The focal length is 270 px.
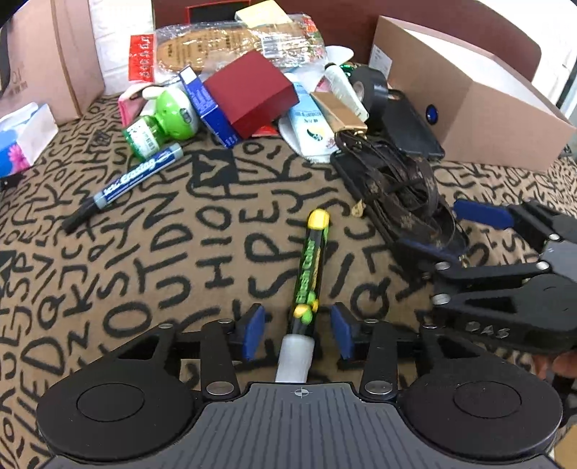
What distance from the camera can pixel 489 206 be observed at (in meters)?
0.18

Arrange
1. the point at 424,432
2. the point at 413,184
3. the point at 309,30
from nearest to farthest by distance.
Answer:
1. the point at 424,432
2. the point at 413,184
3. the point at 309,30

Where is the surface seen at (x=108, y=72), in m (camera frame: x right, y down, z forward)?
(-0.358, -0.325, 0.329)

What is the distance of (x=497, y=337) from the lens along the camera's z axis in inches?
3.91

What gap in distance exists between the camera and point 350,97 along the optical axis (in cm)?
28.0

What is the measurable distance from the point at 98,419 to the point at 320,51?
41.1 cm

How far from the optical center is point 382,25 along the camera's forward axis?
31.7cm

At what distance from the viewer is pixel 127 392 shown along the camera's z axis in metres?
0.05

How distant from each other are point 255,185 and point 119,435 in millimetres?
215

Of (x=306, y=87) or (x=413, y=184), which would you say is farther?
(x=306, y=87)

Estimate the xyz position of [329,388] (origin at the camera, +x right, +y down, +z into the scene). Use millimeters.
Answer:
(8, 37, 62)

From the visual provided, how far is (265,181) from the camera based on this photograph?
235 millimetres

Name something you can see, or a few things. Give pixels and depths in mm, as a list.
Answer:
- patterned cloth [144,253]: 184 mm
- green marker [310,267]: 171 mm

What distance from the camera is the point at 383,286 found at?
0.19 m

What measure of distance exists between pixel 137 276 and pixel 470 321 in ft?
0.70

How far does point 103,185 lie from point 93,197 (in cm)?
3.1

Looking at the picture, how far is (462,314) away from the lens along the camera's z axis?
112 millimetres

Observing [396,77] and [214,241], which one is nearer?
[214,241]
